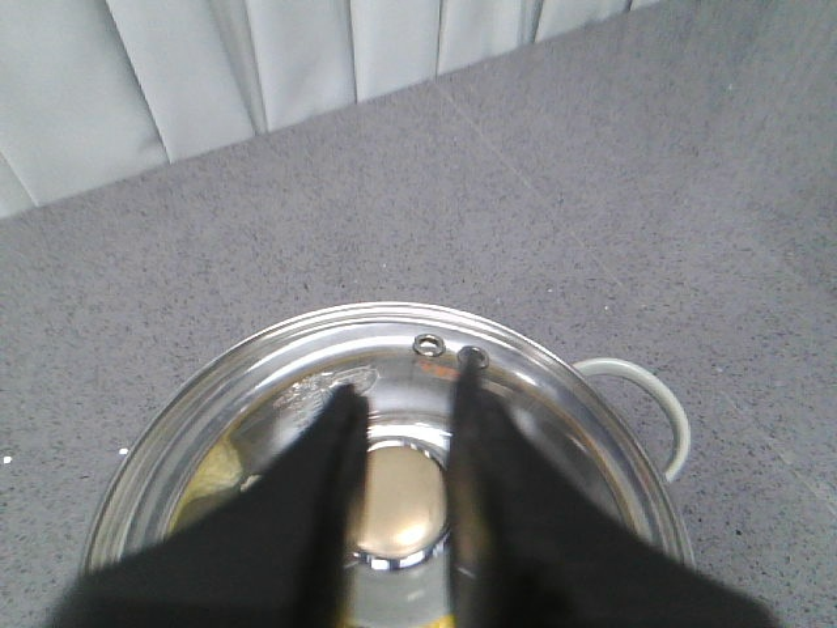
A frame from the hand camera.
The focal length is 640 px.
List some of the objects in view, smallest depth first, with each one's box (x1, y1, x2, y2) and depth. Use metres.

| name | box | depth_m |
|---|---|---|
| silver metal pot | [84, 302, 693, 628] | 0.304 |
| yellow object | [169, 437, 243, 532] | 0.310 |
| white curtain | [0, 0, 649, 216] | 0.514 |

